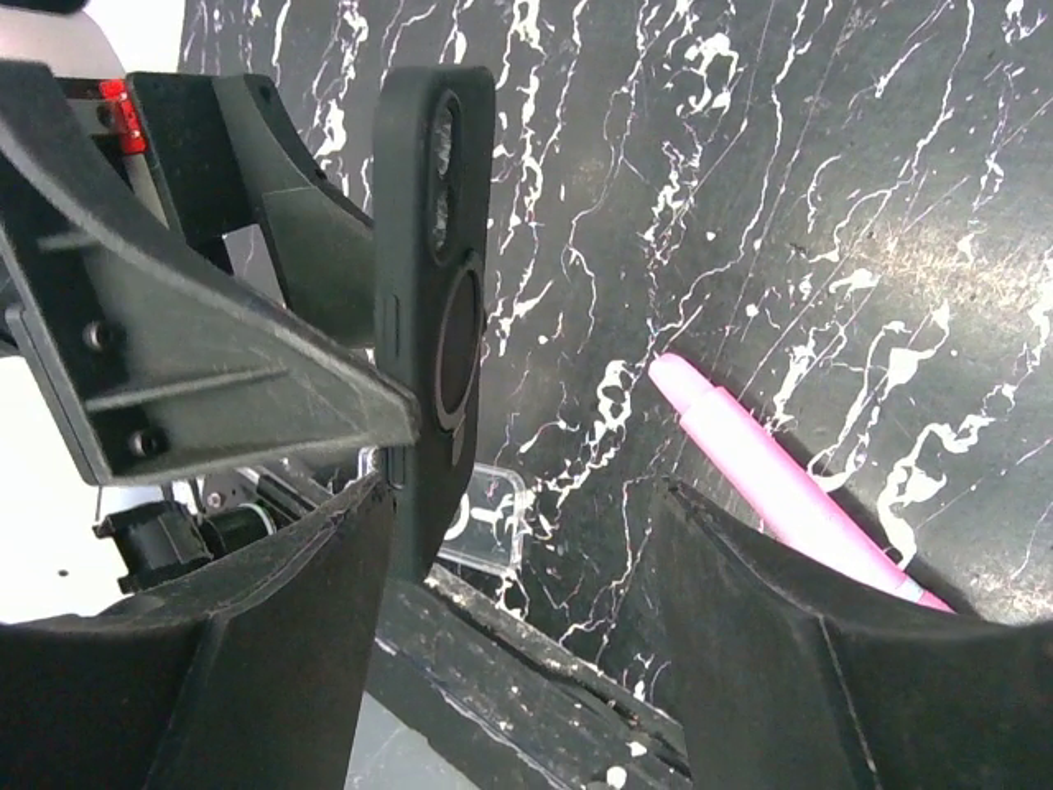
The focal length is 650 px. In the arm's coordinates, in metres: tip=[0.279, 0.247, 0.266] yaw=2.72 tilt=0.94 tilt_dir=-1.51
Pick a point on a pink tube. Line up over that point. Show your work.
Pink tube: pixel (795, 509)
Where the gripper would land: (767, 412)
Offset right in the image ≈ 0.022 m
Offset up in the image ≈ -0.046 m
Image right, in the arm's axes = (cos(yaw), sin(yaw)) = (cos(2.72), sin(2.72)) = (-0.912, 0.409)
Image up, in the arm's axes = (-sin(yaw), cos(yaw)) = (-0.409, -0.912)
Move = offset right × image right + offset up × image up = 0.022 × (-0.912, 0.409) + (-0.046) × (-0.409, -0.912) = (-0.001, 0.051) m
Goal = tip + move = (0.279, 0.247) + (-0.001, 0.051) = (0.278, 0.298) m
Length of the move = √((-0.001)² + 0.051²) = 0.051 m
Lined up before moving (within 0.02 m)? 0.051 ≥ 0.02, so no
